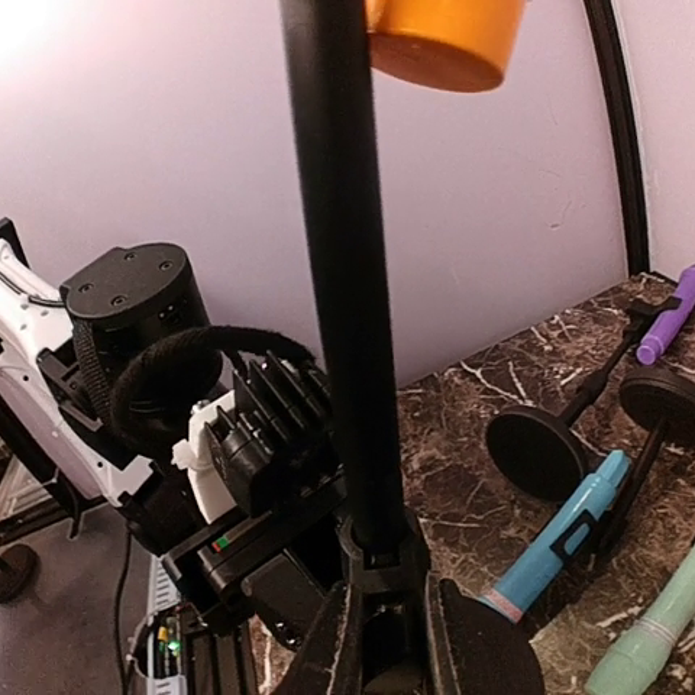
1. If the photo is trimmed a little at a time from the top, which of the microphone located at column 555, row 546 or the teal mic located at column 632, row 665 gets cut off first?
the microphone
2. Suppose a robot must pull the teal mic, not push it, so it ends up further off-centre in the image. Which side of the teal mic should the gripper hold, left or right?
right
